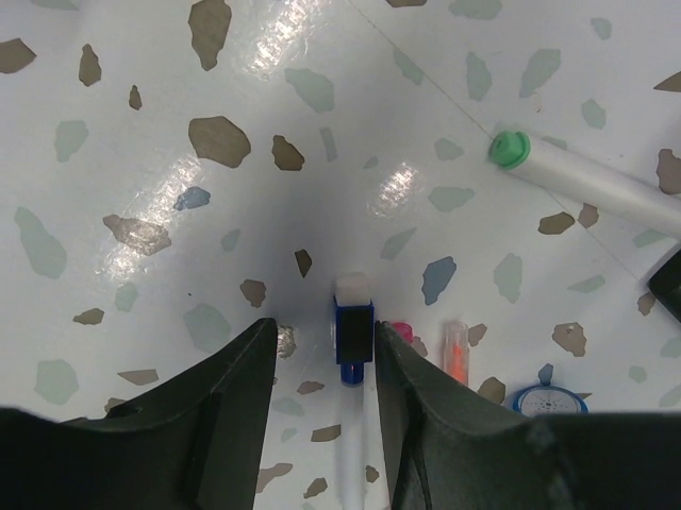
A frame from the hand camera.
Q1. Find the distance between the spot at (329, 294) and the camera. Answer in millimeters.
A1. roughly 150 millimeters

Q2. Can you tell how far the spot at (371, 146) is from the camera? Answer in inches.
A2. roughly 5.3 inches

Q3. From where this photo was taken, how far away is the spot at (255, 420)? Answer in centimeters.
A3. roughly 10.6 centimeters

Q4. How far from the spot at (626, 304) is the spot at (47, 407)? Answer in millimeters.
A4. roughly 228 millimeters

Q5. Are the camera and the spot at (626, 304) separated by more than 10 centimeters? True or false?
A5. true

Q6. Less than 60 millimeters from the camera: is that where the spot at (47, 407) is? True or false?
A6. false

